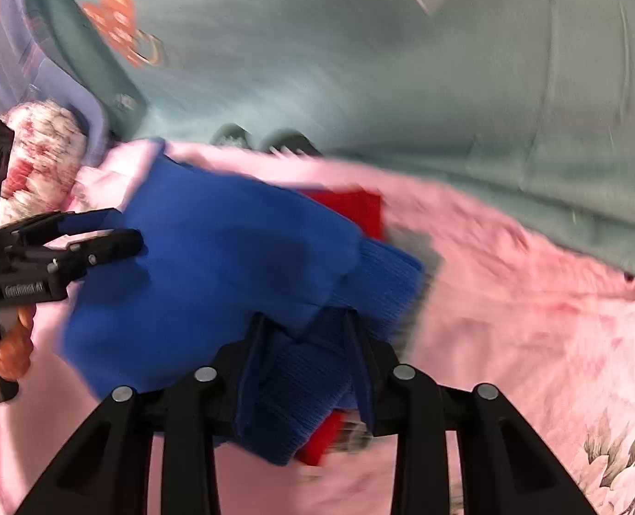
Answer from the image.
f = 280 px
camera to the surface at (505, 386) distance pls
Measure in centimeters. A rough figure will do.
13 cm

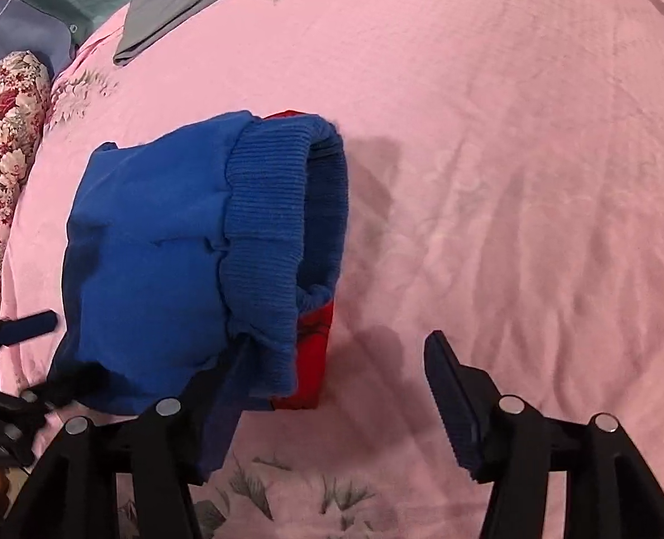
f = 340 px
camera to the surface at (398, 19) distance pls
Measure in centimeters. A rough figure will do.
20 cm

